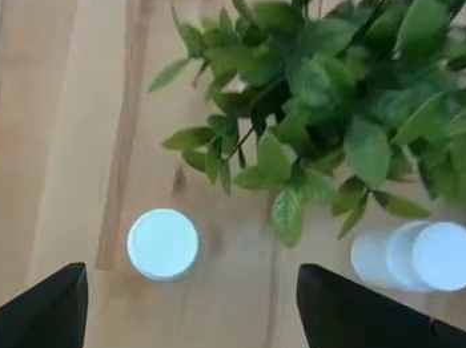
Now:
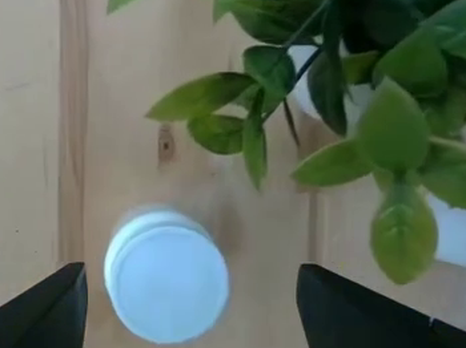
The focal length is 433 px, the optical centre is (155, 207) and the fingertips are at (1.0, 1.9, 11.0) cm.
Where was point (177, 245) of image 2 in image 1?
[170, 220]
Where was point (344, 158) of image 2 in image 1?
[257, 174]
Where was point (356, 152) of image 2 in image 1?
[262, 170]
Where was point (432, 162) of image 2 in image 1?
[300, 181]
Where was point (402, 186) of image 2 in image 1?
[286, 192]
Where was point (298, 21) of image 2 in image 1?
[245, 105]
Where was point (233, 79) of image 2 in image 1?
[205, 131]
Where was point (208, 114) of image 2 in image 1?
[192, 150]
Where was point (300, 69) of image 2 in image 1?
[243, 129]
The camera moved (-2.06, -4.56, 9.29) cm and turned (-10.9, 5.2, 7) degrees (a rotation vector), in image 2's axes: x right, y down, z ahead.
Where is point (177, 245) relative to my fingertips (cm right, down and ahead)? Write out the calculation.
In image 1: (170, 220)
Lens distortion: small
Corrected for the turn = (170, 220) rotated by (10.9, -5.2, -7) degrees = (127, 138)
Disparity in y = 138 - 245 = -107 px
Pixels from centre = 138 - 207 = -69 px
Depth = (focal length × move down - pixels from centre × move ahead) / disparity = (433 × (-4.56) - (-69) × 9.29) / (-107) = (-1974.48 - (-641.01)) / (-107) = -1333.47 / (-107) = 12.5 cm
Right of the camera = (x - centre x) × depth / focal length = (177 - 155) × 12.5 / 433 = 0.6 cm
Down from the camera = (y - centre y) × depth / focal length = (245 - 207) × 12.5 / 433 = 1.1 cm
From the fingertips = (right, down, depth) - fingertips = (0.6, 1.1, 12.5) - (1.0, 1.9, 11.0) = (-0.4, -0.8, 1.5) cm
Between the fingers? no
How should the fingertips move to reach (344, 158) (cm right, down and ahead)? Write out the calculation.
In image 1: (257, 174)
Lens distortion: small
Corrected for the turn = (257, 174) rotated by (10.9, -5.2, -7) degrees = (209, 80)
Disparity in x = 209 - 344 = -135 px
Pixels from centre = 209 - 155 = 54 px
Depth = (focal length × move right - pixels from centre × move ahead) / disparity = (433 × (-2.06) - 54 × 9.29) / (-135) = (-891.98 - 501.66) / (-135) = -1393.64 / (-135) = 10.3 cm
Right of the camera = (x - centre x) × depth / focal length = (344 - 155) × 10.3 / 433 = 4.5 cm
Down from the camera = (y - centre y) × depth / focal length = (158 - 207) × 10.3 / 433 = -1.2 cm
From the fingertips = (right, down, depth) - fingertips = (4.5, -1.2, 10.3) - (1.0, 1.9, 11.0) = (3.5, -3.1, -0.7) cm
Between the fingers? no
